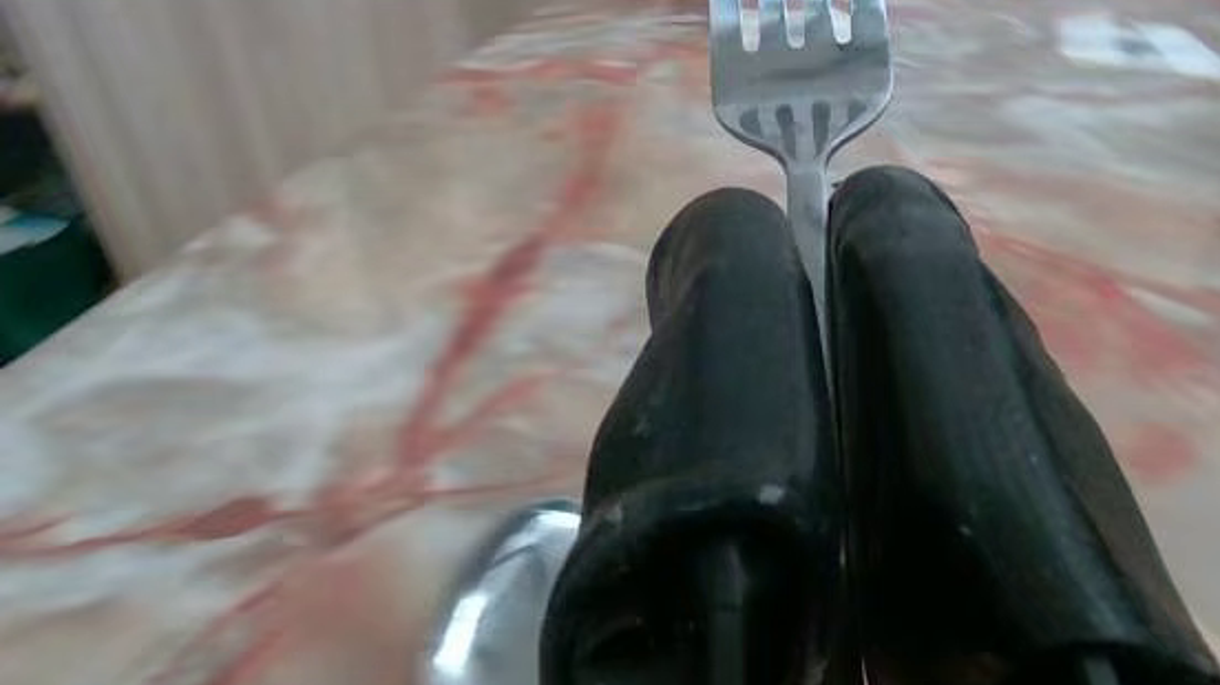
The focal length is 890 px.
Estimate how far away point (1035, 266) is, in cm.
33.4
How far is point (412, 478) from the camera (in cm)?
24.2
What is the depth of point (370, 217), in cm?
37.8
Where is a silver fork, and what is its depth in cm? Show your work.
Location: (792, 100)
Opposite edges: (712, 90), (891, 84)
Span in pixels = √((891 − 712)² + (90 − 84)²) = 179 px
True span ≈ 2.3 cm
Depth = focal length × true span ÷ span in pixels = 890 × 2.3 ÷ 179 = 11.4 cm
